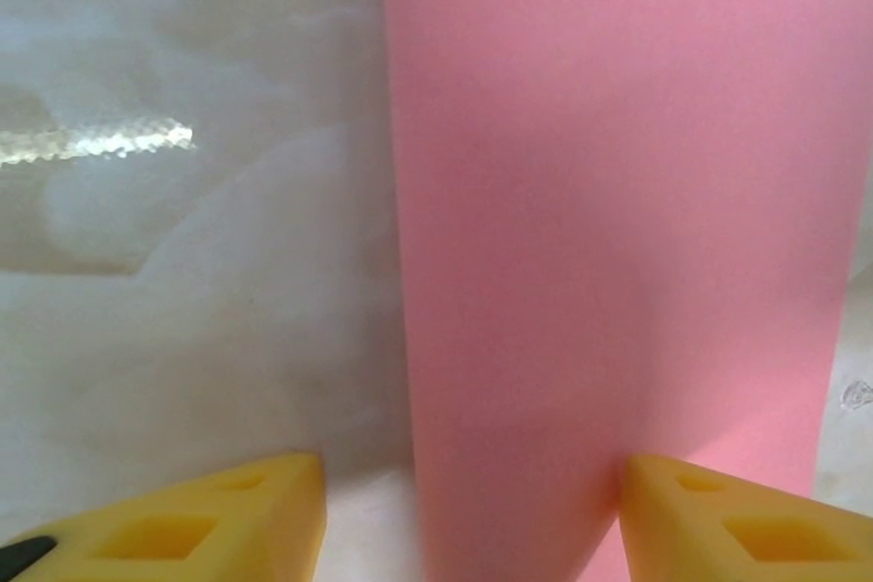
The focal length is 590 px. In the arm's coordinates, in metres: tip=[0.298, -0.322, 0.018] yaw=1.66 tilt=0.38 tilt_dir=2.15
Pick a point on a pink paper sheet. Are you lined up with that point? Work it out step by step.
Pink paper sheet: pixel (636, 85)
Where the gripper would land: (470, 475)
Gap right in the picture ≈ 0.025 m
Gap up in the picture ≈ 0.061 m
Picture right, in the arm's axes = (cos(yaw), sin(yaw)) = (cos(1.66), sin(1.66)) = (-0.089, 0.996)
Picture up, in the arm's axes = (-sin(yaw), cos(yaw)) = (-0.996, -0.089)
Move = gap right × picture right + gap up × picture up = 0.025 × (-0.089, 0.996) + 0.061 × (-0.996, -0.089) = (-0.063, 0.019) m
Target = tip + move = (0.298, -0.322) + (-0.063, 0.019) = (0.235, -0.303) m
Distance to move = √((-0.063)² + 0.019²) = 0.066 m
Lined up (within 0.02 m)? 0.066 ≥ 0.02, so no
